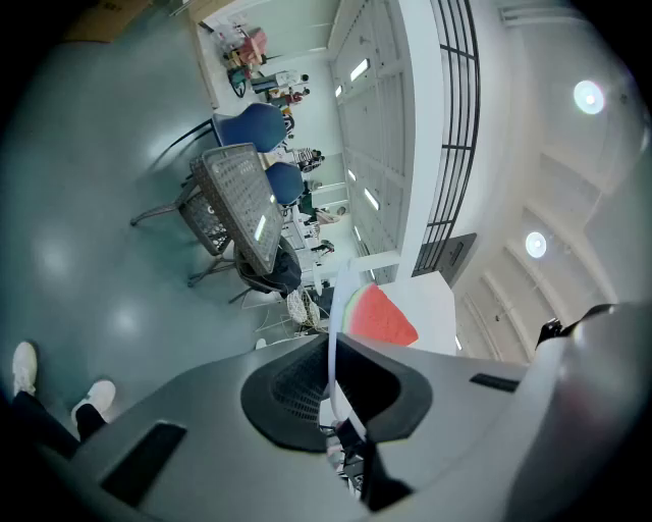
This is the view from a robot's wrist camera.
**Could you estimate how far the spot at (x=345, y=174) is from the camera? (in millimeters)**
about 7017 mm

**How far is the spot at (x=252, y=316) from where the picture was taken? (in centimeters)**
about 151.7 cm

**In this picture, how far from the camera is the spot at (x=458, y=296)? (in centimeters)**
about 525.4 cm

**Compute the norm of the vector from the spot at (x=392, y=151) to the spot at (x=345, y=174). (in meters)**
about 4.700 m

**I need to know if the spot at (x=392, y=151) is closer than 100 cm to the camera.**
no

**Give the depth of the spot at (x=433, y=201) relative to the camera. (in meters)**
about 2.514 m

